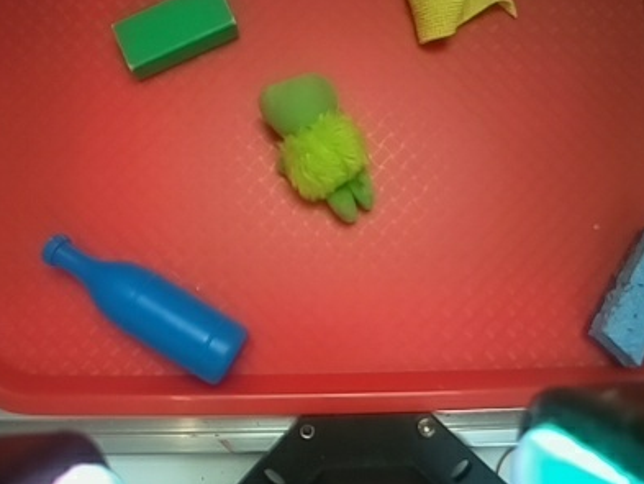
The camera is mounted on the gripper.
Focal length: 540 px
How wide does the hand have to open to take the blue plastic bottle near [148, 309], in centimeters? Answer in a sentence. The blue plastic bottle near [148, 309] is approximately 3.2 cm in width.
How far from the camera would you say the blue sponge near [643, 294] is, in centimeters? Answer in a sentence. The range from the camera to the blue sponge near [643, 294] is 27.0 cm.
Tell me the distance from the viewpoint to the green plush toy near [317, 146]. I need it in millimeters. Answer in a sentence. The green plush toy near [317, 146] appears at a camera distance of 258 mm.
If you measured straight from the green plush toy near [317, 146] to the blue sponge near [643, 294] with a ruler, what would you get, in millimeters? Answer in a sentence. The distance separating the green plush toy near [317, 146] and the blue sponge near [643, 294] is roughly 181 mm.
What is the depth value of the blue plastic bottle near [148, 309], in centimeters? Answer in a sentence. The range from the camera to the blue plastic bottle near [148, 309] is 25.9 cm.
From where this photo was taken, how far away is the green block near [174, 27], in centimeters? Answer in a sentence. Measured from the camera, the green block near [174, 27] is 28.0 cm away.
